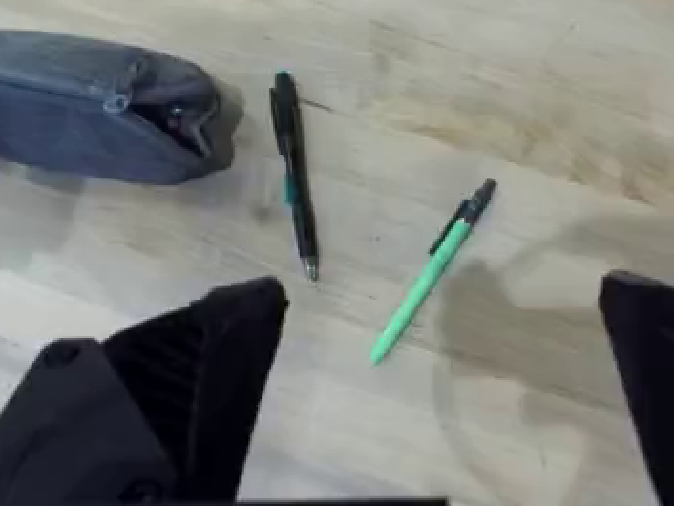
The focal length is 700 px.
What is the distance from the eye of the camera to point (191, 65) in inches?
18.84

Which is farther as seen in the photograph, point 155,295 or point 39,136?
point 155,295

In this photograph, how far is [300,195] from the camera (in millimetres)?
483

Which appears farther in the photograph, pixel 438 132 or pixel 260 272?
pixel 260 272

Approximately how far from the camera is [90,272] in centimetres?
53.0

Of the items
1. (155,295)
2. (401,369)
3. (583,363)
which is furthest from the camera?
(155,295)

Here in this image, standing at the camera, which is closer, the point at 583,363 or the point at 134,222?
the point at 583,363

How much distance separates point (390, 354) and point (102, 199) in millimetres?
235

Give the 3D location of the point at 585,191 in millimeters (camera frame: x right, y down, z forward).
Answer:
(161, -40, 437)

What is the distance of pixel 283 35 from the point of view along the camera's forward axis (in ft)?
1.619

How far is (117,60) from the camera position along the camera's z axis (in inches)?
17.78

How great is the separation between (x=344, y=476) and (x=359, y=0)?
1.064 ft

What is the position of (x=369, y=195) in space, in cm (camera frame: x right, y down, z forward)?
(2.3, -3.9, 47.6)

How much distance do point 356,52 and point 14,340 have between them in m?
0.322

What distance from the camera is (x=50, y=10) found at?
54.1 cm

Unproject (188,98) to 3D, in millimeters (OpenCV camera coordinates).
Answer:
(-91, -97, 453)

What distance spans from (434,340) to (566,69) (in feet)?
0.655

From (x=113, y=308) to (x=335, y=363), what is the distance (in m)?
0.166

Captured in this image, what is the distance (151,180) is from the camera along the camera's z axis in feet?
1.624

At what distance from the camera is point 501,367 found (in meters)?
0.451

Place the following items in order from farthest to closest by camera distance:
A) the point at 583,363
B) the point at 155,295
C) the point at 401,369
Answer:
1. the point at 155,295
2. the point at 401,369
3. the point at 583,363

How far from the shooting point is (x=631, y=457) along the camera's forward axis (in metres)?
0.428

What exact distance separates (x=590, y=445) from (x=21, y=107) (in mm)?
417
